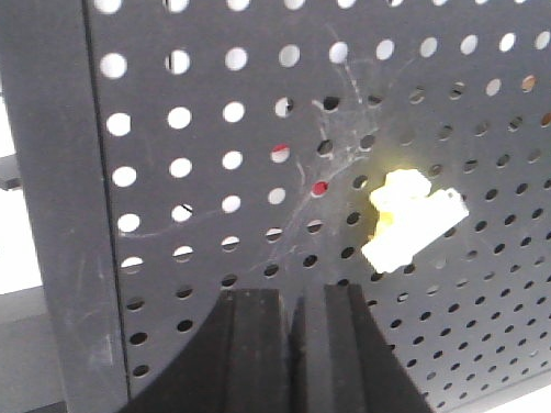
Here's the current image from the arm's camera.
Any idea how far the surface at (259,88) is from the surface at (266,165)?
Roughly 2.6 centimeters

Any idea how far the surface at (194,248) is from the surface at (435,278)?
Roughly 11.4 centimeters

Any idea how far the surface at (192,190) is from the surface at (375,183)?
Roughly 6.8 centimeters

